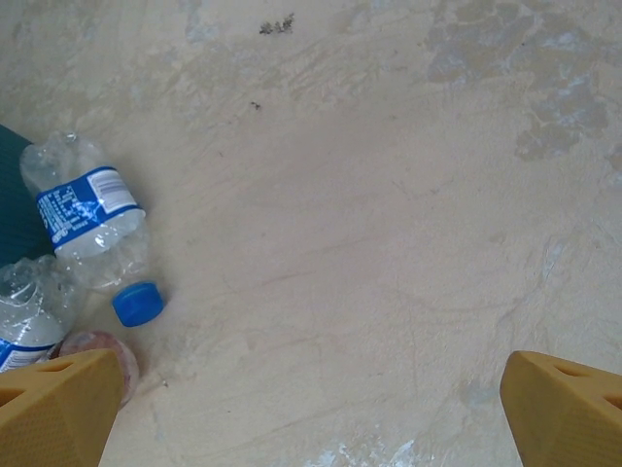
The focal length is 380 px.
Along the approach vector, what's the offset from the TCP to the blue cap? Give it in metres.
0.140
What advance is still needed to bring the fingertips level with the blue label at [76, 206]? Give it in metres.
0.179
Give me the side offset to the blue label at [76, 206], measured from the fingertips. Give it in metres. Positive means left.
0.169
L/R offset to the blue cap from the tips? Give it in metres. Count left as positive.
0.118
